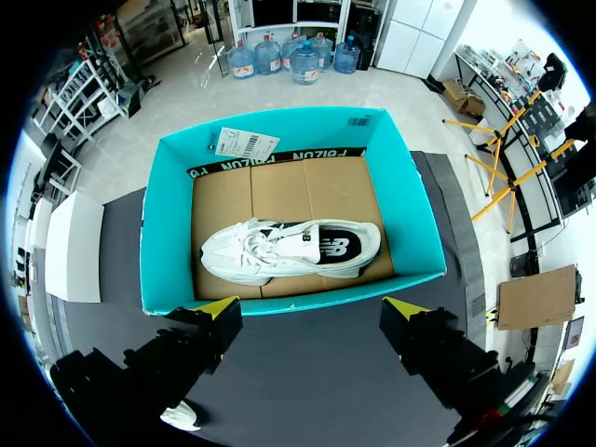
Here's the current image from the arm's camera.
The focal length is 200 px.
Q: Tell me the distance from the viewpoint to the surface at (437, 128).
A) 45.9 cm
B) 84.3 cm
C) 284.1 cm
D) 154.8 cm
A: D
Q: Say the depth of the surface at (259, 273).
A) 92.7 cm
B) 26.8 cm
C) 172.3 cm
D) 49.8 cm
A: B
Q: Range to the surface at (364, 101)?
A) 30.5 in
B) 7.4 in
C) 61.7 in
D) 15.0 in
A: C
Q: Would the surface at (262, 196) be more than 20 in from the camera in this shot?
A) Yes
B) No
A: B
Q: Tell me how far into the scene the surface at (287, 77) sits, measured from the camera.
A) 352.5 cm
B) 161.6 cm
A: B
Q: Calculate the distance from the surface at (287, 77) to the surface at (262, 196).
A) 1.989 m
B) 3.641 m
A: A
